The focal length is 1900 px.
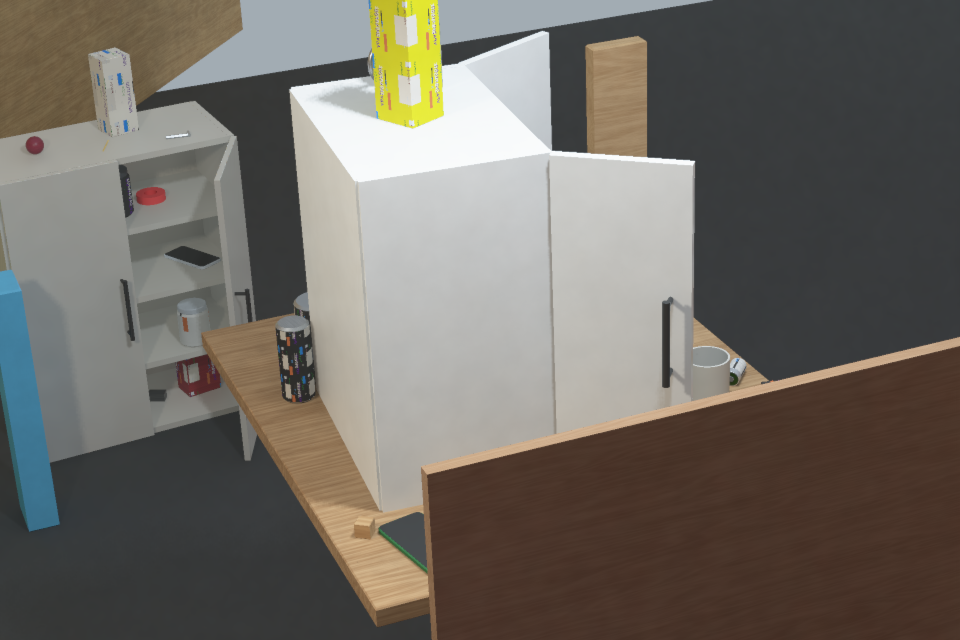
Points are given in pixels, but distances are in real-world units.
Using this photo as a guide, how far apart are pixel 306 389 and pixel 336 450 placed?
6.52 inches

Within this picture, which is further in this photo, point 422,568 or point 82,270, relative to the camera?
point 82,270

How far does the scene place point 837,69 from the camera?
23.052 feet

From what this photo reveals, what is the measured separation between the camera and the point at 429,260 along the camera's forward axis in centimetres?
257.6

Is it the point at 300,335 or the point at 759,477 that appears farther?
the point at 300,335

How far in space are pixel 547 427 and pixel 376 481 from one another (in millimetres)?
258

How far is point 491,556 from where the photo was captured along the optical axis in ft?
7.204

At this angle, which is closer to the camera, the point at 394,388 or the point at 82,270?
the point at 394,388

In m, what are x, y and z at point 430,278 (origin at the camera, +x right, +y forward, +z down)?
(-0.067, 2.588, -0.056)

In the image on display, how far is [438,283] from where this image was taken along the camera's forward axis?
2.595 meters

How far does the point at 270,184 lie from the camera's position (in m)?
6.237

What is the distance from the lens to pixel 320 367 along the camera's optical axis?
2.994m

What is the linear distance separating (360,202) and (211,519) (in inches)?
80.08

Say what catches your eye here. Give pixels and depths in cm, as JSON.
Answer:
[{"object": "can", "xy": [295, 359], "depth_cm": 298.4}]

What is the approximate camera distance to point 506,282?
2.626m

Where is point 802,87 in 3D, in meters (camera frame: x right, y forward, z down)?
(1.163, 6.866, -0.838)

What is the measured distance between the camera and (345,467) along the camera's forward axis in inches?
111.75

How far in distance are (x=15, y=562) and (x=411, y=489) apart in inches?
72.20
